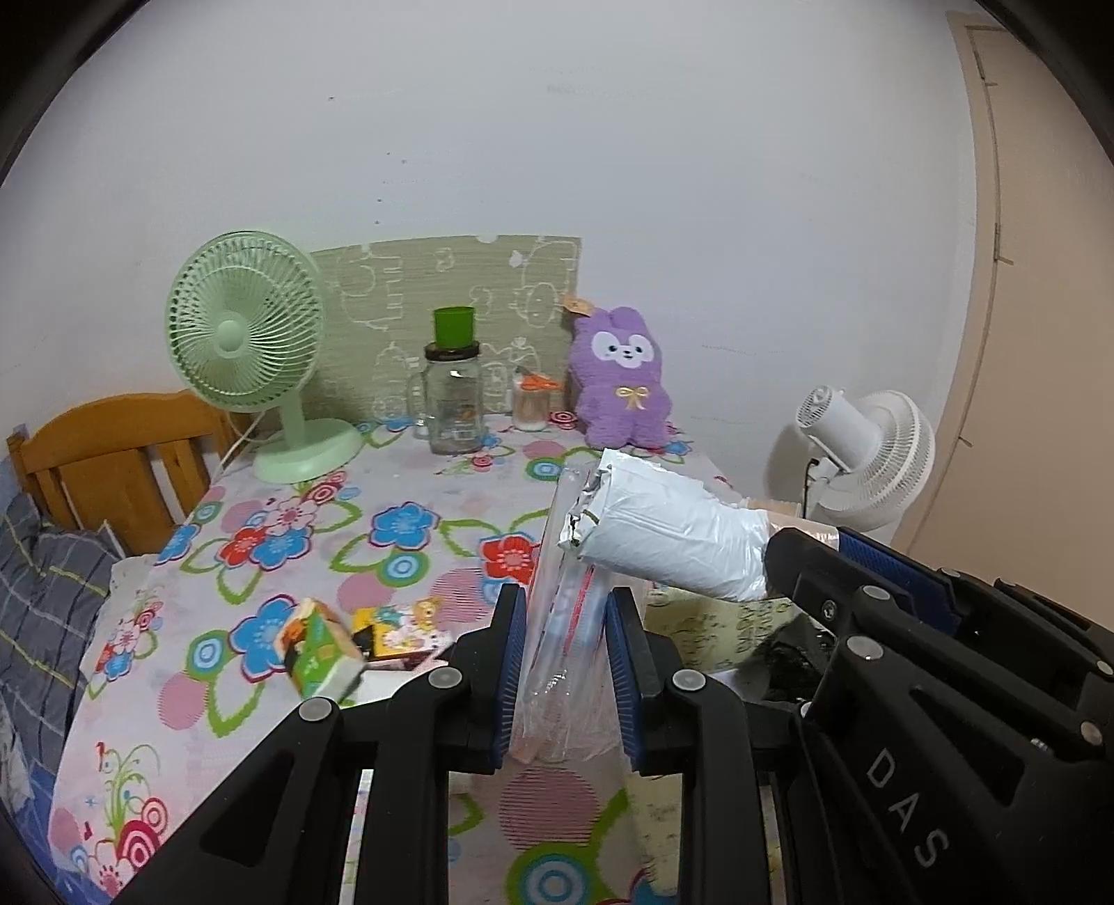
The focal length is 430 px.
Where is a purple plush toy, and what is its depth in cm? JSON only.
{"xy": [624, 406], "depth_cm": 55.1}
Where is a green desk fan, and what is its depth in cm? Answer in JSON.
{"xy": [245, 312], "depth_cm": 32.0}
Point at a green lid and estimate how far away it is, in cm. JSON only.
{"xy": [454, 325], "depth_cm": 47.1}
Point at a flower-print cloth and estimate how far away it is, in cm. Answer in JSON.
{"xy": [408, 526], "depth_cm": 41.3}
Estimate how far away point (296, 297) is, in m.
0.346
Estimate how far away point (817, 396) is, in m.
0.641
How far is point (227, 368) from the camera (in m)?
0.345
